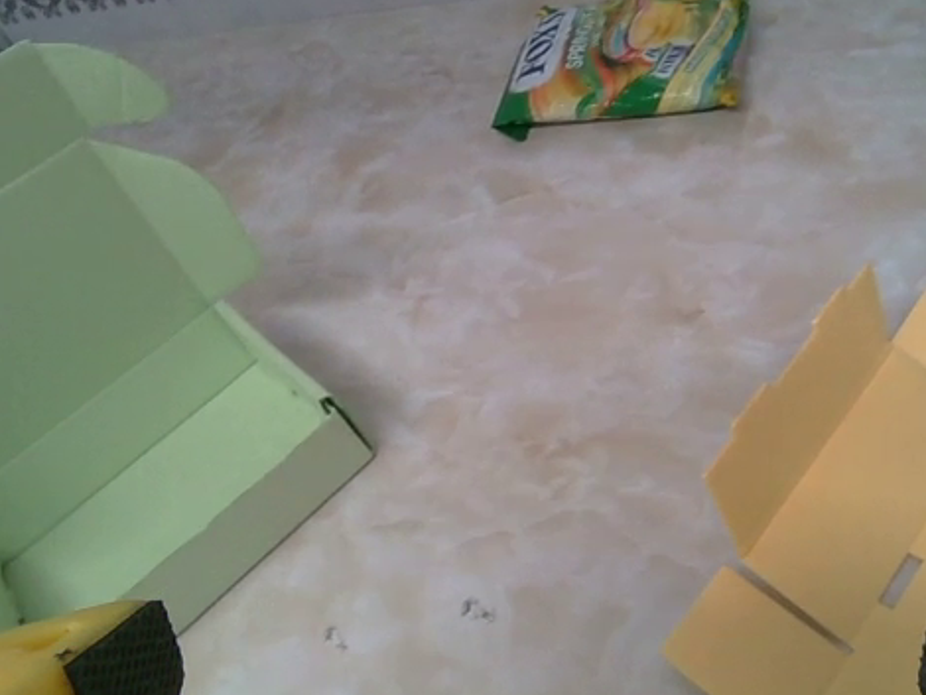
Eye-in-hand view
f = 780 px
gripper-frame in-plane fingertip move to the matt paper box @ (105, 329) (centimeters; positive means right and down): (-18.3, 6.0)
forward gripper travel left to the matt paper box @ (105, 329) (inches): 8.7
